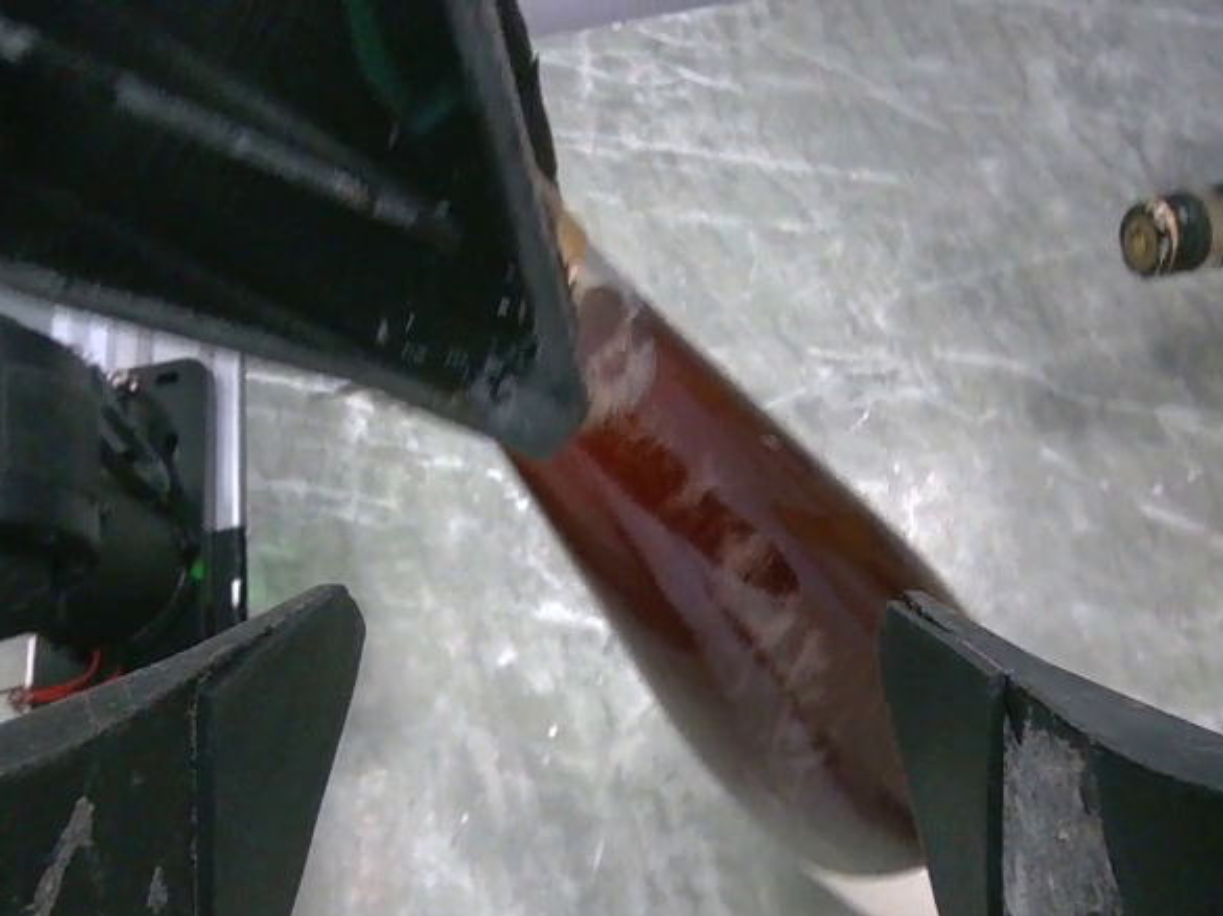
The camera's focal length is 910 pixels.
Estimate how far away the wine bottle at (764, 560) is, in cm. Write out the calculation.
Actual size ≈ 4.8 cm
Edge pixels: (646, 679), (841, 484)
Apparent size = √((841 − 646)² + (679 − 484)²) = 276 px
Distance from the camera = focal length × actual size / apparent size = 910 × 4.8 / 276 = 15.8 cm
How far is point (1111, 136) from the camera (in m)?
0.430
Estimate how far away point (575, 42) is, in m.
0.474
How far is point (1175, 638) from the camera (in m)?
0.344
